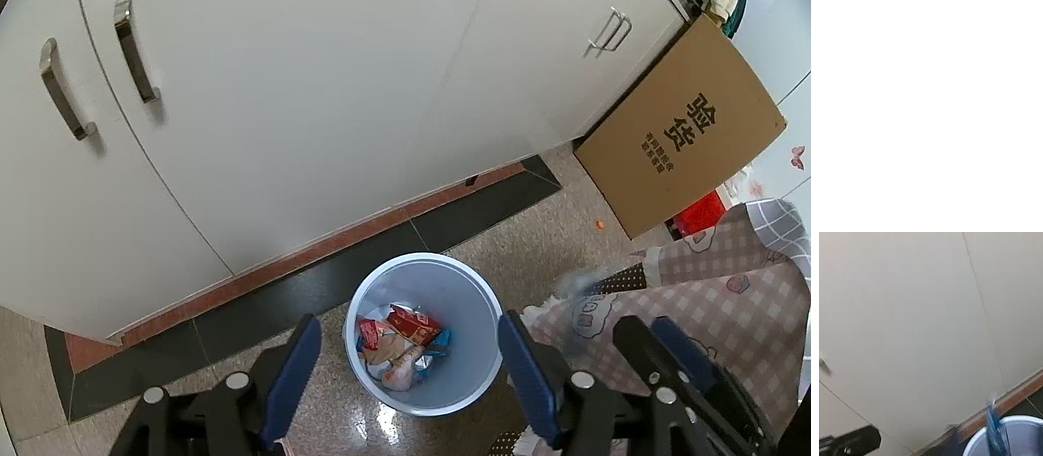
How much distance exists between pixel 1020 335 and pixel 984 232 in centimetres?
30.3

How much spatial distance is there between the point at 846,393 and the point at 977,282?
14.38 inches

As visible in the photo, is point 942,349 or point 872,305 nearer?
point 872,305

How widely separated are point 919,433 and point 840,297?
460 millimetres

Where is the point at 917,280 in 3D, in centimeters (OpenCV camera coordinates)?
(-2.8, -11.3, 38.1)

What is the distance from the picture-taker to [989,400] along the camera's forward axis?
66.4 cm

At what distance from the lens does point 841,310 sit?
358 millimetres

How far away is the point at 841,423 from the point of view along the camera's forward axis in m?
0.486

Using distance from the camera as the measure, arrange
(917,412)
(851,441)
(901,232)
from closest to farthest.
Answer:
(851,441) → (901,232) → (917,412)

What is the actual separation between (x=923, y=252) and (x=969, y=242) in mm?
88

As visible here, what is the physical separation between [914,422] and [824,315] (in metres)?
0.385

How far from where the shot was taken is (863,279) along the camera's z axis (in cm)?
34.5

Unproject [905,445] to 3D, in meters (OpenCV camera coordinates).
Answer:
(-0.097, 0.309, 0.630)

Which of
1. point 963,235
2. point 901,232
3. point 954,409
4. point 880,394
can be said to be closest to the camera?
point 901,232

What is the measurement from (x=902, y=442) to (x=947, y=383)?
251 mm

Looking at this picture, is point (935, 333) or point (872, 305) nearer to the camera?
point (872, 305)

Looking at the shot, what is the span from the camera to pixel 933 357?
1.605 feet

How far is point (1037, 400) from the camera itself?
688mm

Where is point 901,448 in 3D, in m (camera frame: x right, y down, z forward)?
(-0.112, 0.321, 0.632)

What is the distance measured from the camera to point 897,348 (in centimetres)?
44.3

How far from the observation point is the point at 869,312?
380 millimetres

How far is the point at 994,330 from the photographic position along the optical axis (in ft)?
1.670

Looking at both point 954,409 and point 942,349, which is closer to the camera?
point 942,349
